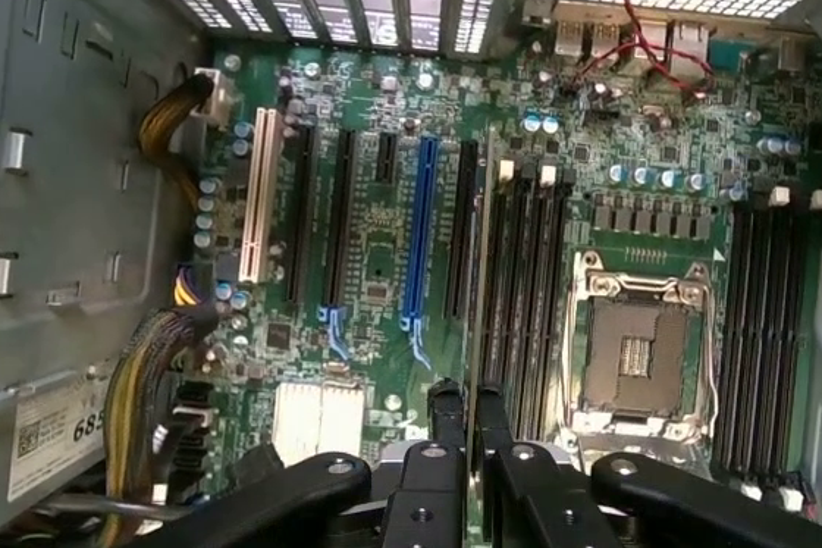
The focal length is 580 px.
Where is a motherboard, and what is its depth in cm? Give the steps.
Pixel: (536, 225)
Opposite edges: (190, 269), (817, 261)
Size in pixels = √((817 - 190)² + (269 - 261)²) = 627 px
Physical size ≈ 31.7 cm
Depth = focal length × physical size / size in pixels = 580 × 31.7 / 627 = 29.3 cm
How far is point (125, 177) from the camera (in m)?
0.239
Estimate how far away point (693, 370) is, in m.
0.294
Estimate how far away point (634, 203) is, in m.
0.295
